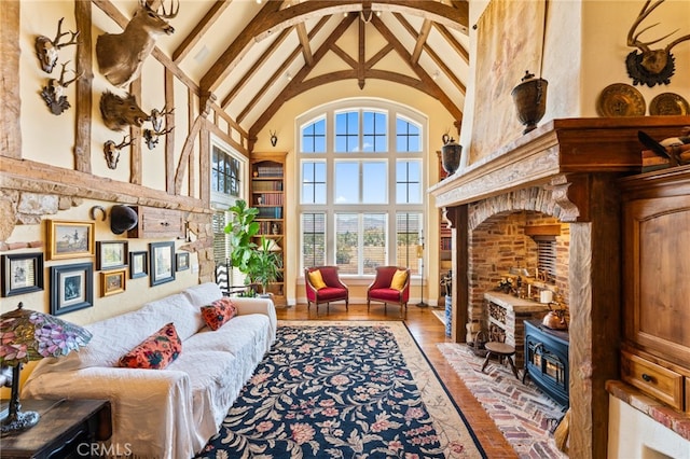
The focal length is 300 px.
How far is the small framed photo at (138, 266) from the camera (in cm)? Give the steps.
Endpoints: (138, 251), (138, 278)
Physical span ~ 27.2 cm
Span in the image = 278 - 251 = 27 px
Distance from the camera = focal length * physical span / span in the image = 300 * 27.2 / 27 = 302.2 cm
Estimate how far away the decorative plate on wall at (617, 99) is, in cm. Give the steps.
Endpoints: (595, 104), (646, 104)
Physical span ~ 31.0 cm
Span in the image = 646 - 595 = 51 px
Distance from the camera = focal length * physical span / span in the image = 300 * 31.0 / 51 = 182.4 cm
